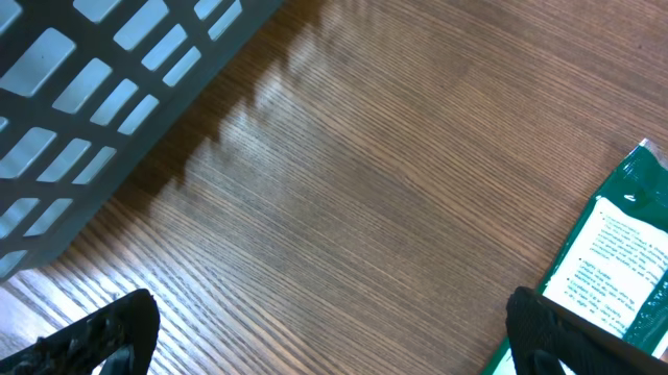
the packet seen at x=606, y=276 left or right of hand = right
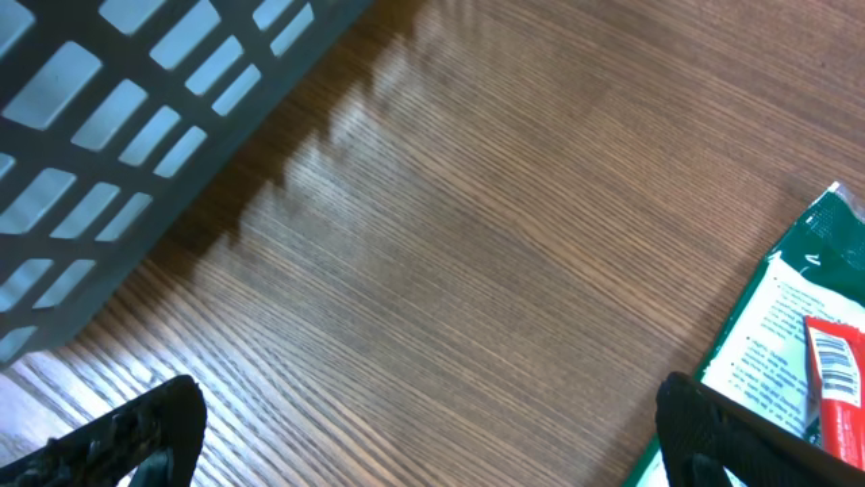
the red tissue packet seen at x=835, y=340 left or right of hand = right
